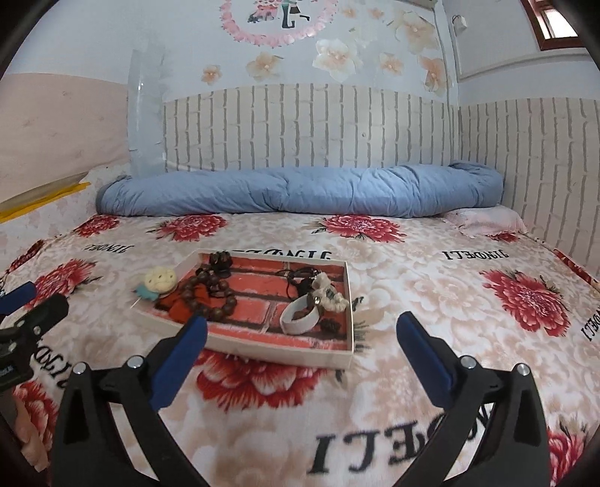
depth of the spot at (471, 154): 100.6 cm
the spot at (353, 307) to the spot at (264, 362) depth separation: 10.8 cm
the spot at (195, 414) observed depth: 18.0 cm
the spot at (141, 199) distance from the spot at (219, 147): 54.6 cm
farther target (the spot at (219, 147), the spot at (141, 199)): the spot at (219, 147)
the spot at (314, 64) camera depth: 98.1 cm
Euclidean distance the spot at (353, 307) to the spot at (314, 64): 125.7 cm
